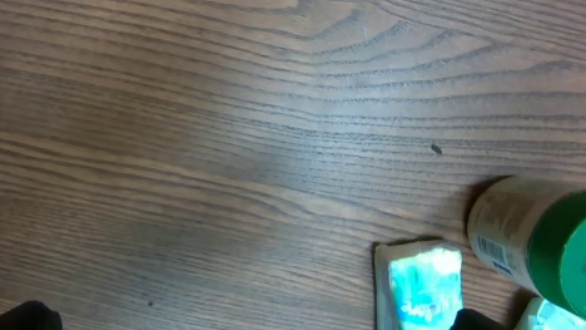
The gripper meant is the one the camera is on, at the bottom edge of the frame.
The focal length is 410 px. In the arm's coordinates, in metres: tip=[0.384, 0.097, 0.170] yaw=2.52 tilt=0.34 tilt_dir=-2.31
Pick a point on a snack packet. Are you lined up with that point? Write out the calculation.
Snack packet: at (418, 267)
Where the gripper would land: (239, 202)
Offset right in the image ≈ 0.110 m
Offset up in the image ≈ -0.035 m
Image right, in the arm's axes = (cos(yaw), sin(yaw)) = (cos(2.52), sin(2.52)) = (-0.813, 0.582)
Image up, in the arm's axes = (-sin(yaw), cos(yaw)) = (-0.582, -0.813)
Move = offset right × image right + offset up × image up = 0.110 × (-0.813, 0.582) + (-0.035) × (-0.582, -0.813) = (-0.069, 0.092) m
New position = tip + move = (0.384, 0.097) + (-0.069, 0.092) = (0.315, 0.189) m
Length of the move = √((-0.069)² + 0.092²) = 0.115 m
Lined up (within 0.02 m)? 0.115 ≥ 0.02, so no
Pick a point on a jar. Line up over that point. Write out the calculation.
Jar: at (560, 234)
Where the gripper would land: (239, 202)
Offset right in the image ≈ 0.157 m
Offset up in the image ≈ -0.002 m
Image right, in the arm's axes = (cos(yaw), sin(yaw)) = (cos(2.52), sin(2.52)) = (-0.813, 0.582)
Image up, in the arm's axes = (-sin(yaw), cos(yaw)) = (-0.582, -0.813)
Move = offset right × image right + offset up × image up = 0.157 × (-0.813, 0.582) + (-0.002) × (-0.582, -0.813) = (-0.126, 0.093) m
New position = tip + move = (0.384, 0.097) + (-0.126, 0.093) = (0.258, 0.190) m
Length of the move = √((-0.126)² + 0.093²) = 0.157 m
Lined up to begin with (within 0.02 m)? 0.157 ≥ 0.02, so no
